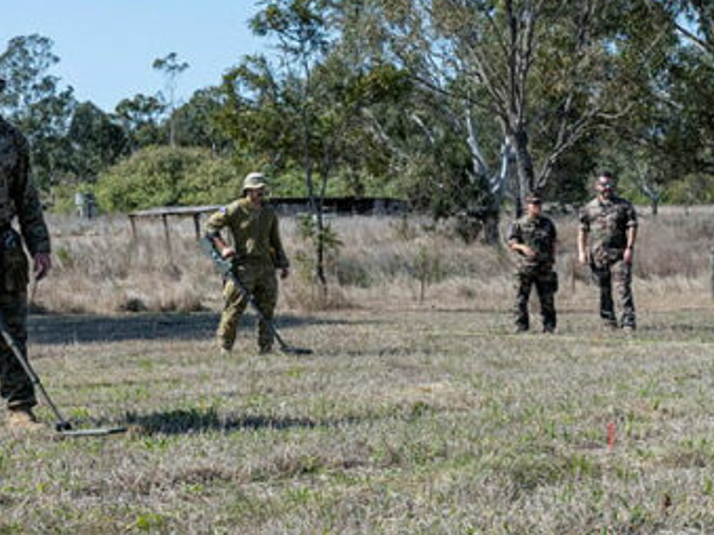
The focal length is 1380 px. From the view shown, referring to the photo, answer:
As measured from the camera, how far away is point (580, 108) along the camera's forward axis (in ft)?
91.0

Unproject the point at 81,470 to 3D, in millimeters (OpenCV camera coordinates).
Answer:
(-1364, 1010, 6969)

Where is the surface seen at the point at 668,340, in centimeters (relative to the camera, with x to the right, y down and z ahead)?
(343, 80, 1504)

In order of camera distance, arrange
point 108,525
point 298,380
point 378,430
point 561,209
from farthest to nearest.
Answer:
point 561,209, point 298,380, point 378,430, point 108,525

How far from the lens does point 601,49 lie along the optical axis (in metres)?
26.8

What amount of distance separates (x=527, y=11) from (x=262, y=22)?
5353mm

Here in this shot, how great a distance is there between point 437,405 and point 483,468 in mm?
2735

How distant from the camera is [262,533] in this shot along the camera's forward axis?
17.7ft

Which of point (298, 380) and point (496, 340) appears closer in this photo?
point (298, 380)

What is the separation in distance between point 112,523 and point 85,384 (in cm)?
618

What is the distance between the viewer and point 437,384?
1080cm

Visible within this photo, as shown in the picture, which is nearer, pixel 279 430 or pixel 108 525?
pixel 108 525

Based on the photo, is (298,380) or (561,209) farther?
(561,209)

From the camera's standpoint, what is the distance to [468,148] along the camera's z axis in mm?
45192

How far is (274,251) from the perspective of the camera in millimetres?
15023

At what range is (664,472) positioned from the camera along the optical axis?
651 cm

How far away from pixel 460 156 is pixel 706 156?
18797 mm

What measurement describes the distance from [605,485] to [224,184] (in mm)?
53903

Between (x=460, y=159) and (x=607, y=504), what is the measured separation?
1570 inches

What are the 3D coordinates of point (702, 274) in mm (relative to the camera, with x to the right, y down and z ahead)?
(7902, 169, 31225)

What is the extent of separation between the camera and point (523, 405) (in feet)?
30.2

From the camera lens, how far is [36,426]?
28.7ft

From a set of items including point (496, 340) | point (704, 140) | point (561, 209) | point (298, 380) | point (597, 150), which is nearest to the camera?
point (298, 380)
